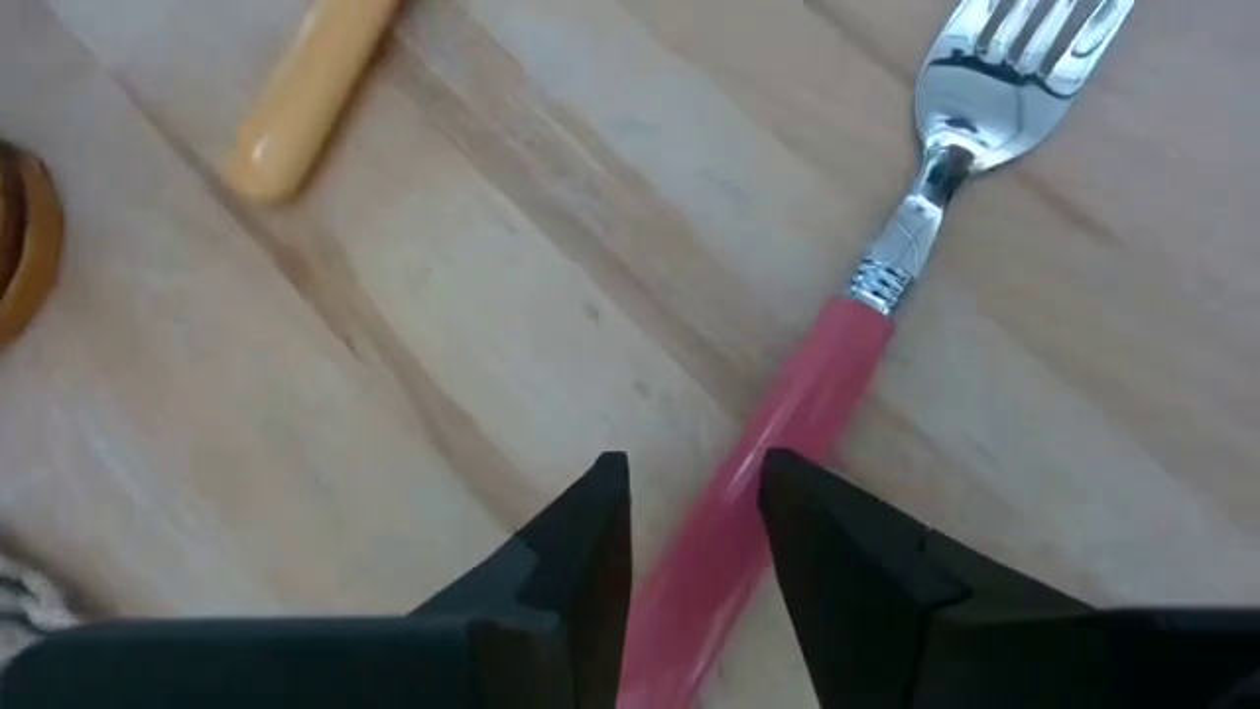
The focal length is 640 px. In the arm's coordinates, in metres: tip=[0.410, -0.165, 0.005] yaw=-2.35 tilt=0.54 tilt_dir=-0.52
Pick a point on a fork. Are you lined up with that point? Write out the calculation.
Fork: at (865, 296)
Spot straight below the gripper: (696, 472)
Offset right in the picture ≈ 0.031 m
Offset up in the picture ≈ 0.030 m
Picture right, in the arm's axes = (cos(yaw), sin(yaw)) = (cos(-2.35), sin(-2.35)) = (-0.703, -0.711)
Picture up, in the arm's axes = (-sin(yaw), cos(yaw)) = (0.711, -0.703)
Move = offset right × picture right + offset up × picture up = 0.031 × (-0.703, -0.711) + 0.030 × (0.711, -0.703) = (0.000, -0.043) m
New position = tip + move = (0.410, -0.165) + (0.000, -0.043) = (0.410, -0.208) m
Distance to move = √(0.000² + (-0.043)²) = 0.043 m
Lined up (within 0.02 m)? 0.043 ≥ 0.02, so no
